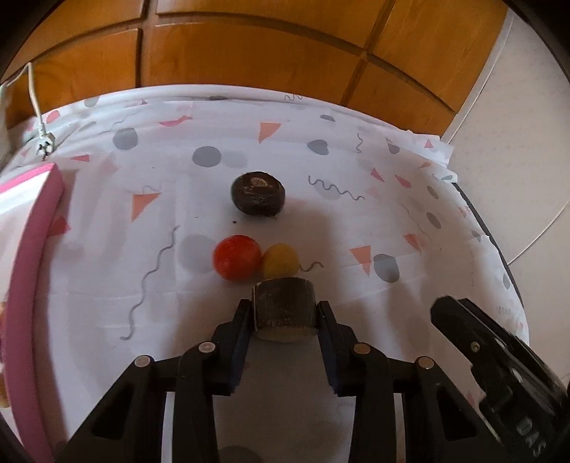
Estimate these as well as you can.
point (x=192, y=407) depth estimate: 4.8 cm
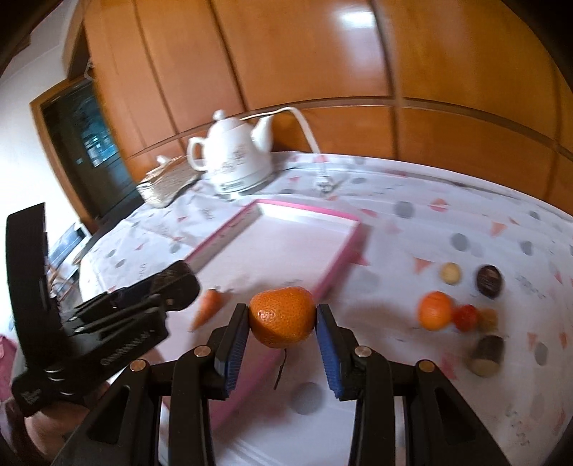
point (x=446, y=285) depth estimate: 19.9 cm
